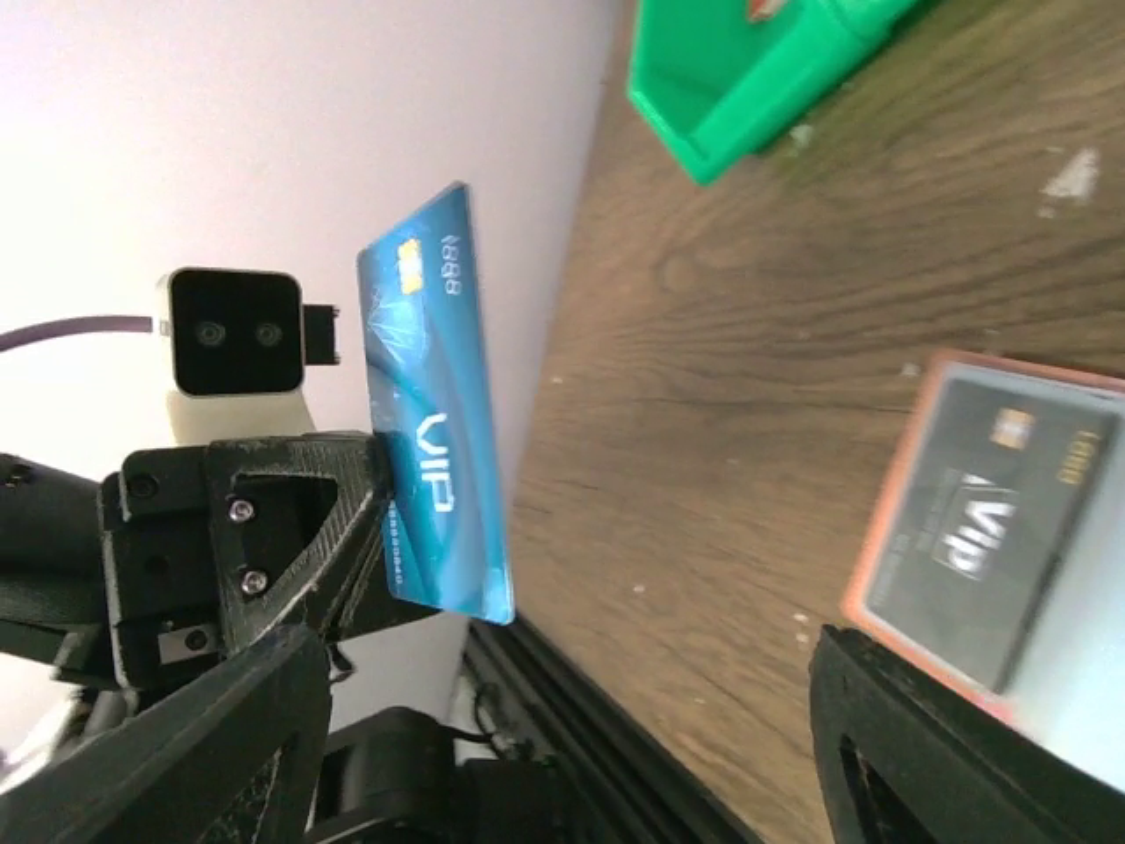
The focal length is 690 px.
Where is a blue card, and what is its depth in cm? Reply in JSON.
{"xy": [424, 343], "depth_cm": 14.5}
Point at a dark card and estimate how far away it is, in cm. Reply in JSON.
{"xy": [1006, 466], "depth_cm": 20.6}
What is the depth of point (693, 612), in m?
0.358
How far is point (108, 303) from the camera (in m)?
0.604
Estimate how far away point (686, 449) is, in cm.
39.8
